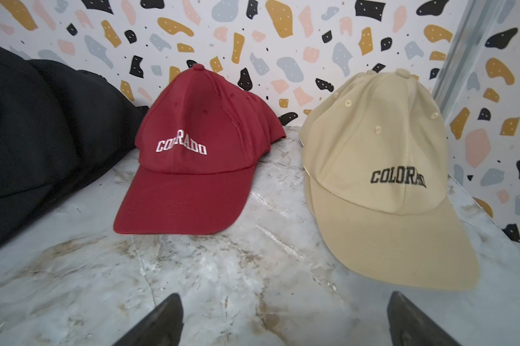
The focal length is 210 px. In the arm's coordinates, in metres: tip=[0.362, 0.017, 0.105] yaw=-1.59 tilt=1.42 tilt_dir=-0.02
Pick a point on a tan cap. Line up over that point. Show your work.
Tan cap: at (374, 135)
Going straight down, the gripper lands: below the image
Error right in the image ≈ 0.103 m
Error up in the image ≈ 0.189 m
Image right, in the arm's axes = (cos(yaw), sin(yaw)) = (cos(-1.59), sin(-1.59)) = (-0.019, -1.000)
Image up, in the arm's axes = (-sin(yaw), cos(yaw)) = (1.000, -0.019)
Move = error right * image right + error up * image up = 0.103 * (-0.019, -1.000) + 0.189 * (1.000, -0.019) = (0.187, -0.107) m
Target = tip + move = (0.362, 0.017) + (0.187, -0.107) = (0.549, -0.090) m
Distance to move = sqrt(0.187^2 + (-0.107)^2) = 0.215 m
Lined up to begin with (within 0.02 m)? 0.215 >= 0.02, so no
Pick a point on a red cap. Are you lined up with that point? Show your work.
Red cap: at (208, 129)
Going straight down, the gripper lands: below the image
Error right in the image ≈ -0.106 m
Error up in the image ≈ 0.217 m
Image right, in the arm's axes = (cos(yaw), sin(yaw)) = (cos(-1.59), sin(-1.59)) = (-0.019, -1.000)
Image up, in the arm's axes = (-sin(yaw), cos(yaw)) = (1.000, -0.019)
Move = error right * image right + error up * image up = -0.106 * (-0.019, -1.000) + 0.217 * (1.000, -0.019) = (0.219, 0.102) m
Target = tip + move = (0.362, 0.017) + (0.219, 0.102) = (0.581, 0.119) m
Distance to move = sqrt(0.219^2 + 0.102^2) = 0.242 m
Lined up (within 0.02 m)? 0.242 >= 0.02, so no
